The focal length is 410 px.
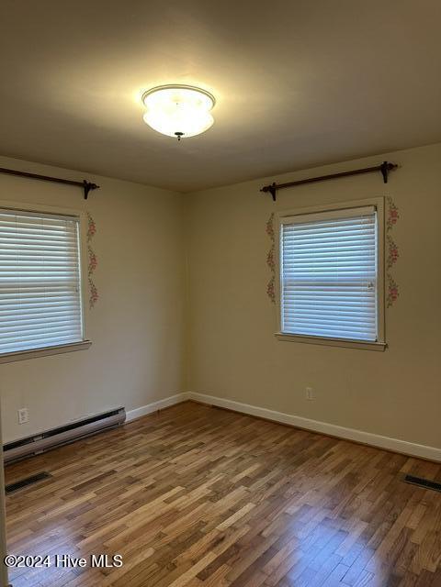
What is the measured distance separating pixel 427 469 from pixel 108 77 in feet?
11.0

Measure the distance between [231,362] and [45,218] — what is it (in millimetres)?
2380

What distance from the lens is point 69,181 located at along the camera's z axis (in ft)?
11.9

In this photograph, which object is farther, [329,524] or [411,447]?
[411,447]

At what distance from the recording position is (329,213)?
362 centimetres

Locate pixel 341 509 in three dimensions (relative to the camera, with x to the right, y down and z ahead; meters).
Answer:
(0.77, 1.37, 2.57)

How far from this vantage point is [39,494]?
281 cm

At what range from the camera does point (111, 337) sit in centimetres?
407

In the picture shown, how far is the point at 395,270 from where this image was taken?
330 centimetres

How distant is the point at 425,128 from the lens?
2.74 m

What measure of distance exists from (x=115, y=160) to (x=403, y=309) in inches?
105

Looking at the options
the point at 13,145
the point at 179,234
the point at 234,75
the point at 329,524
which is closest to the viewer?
the point at 234,75

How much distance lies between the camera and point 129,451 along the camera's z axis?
3492 millimetres

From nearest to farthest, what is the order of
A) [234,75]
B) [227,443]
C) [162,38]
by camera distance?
[162,38]
[234,75]
[227,443]

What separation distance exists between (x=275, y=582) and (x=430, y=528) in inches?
40.5

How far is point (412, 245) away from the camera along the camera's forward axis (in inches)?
126

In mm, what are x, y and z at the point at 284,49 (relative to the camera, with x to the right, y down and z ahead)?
(274, -1047, 1742)

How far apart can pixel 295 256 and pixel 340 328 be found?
0.80m

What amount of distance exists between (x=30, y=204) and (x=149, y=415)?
2448mm

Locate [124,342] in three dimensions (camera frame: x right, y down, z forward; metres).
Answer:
(-0.99, 0.51, 4.20)

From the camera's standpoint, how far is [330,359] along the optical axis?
12.2 ft

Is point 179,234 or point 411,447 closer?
point 411,447

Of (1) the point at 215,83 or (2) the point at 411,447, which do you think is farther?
(2) the point at 411,447
